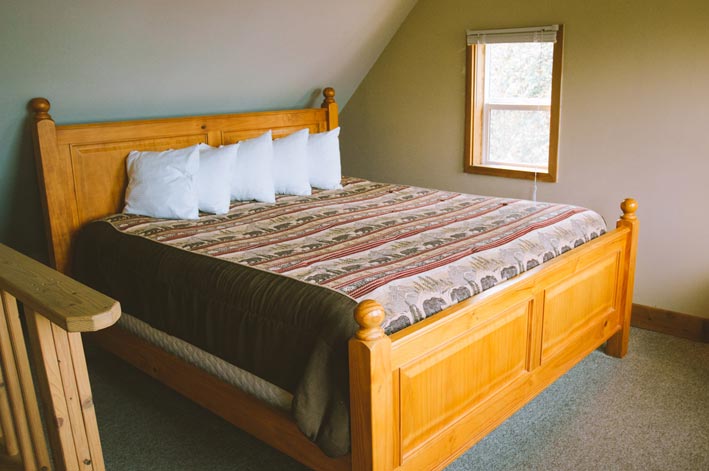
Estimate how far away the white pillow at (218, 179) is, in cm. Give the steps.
Edge pixels: (221, 146), (214, 214)
Real size ≈ 36.3 cm
Size in pixels = √((221 − 214)² + (214 − 146)²) = 68 px
Focal length ≈ 640 px
Depth = focal length × real size ÷ size in pixels = 640 × 36.3 ÷ 68 = 341.6 cm
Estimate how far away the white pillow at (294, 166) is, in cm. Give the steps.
Edge pixels: (297, 130), (300, 195)
Real size ≈ 38.3 cm
Size in pixels = √((300 − 297)² + (195 − 130)²) = 65 px
Depth = focal length × real size ÷ size in pixels = 640 × 38.3 ÷ 65 = 377.1 cm
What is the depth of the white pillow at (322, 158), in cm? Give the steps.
Edge pixels: (323, 132), (325, 189)
Real size ≈ 35.3 cm
Size in pixels = √((325 − 323)² + (189 − 132)²) = 57 px
Depth = focal length × real size ÷ size in pixels = 640 × 35.3 ÷ 57 = 396.4 cm
